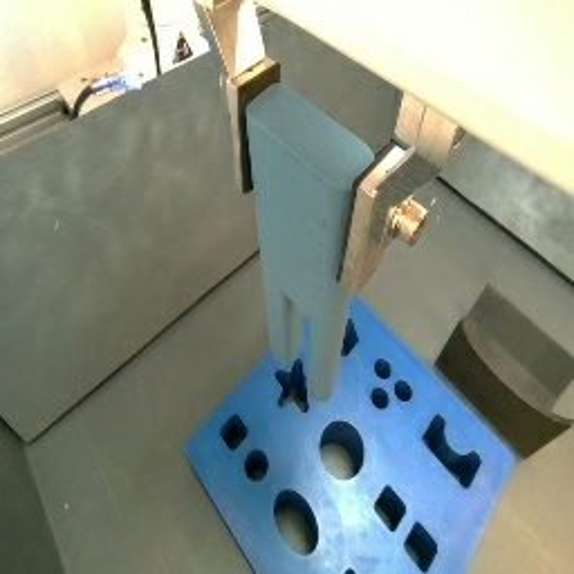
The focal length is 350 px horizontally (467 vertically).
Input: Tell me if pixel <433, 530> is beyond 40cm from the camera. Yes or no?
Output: no
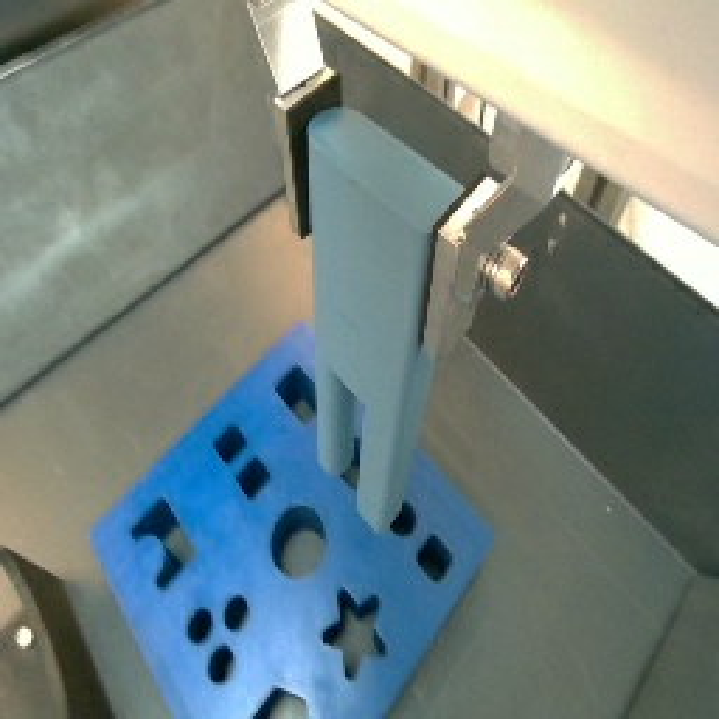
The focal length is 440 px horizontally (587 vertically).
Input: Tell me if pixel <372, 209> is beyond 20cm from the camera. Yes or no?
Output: no
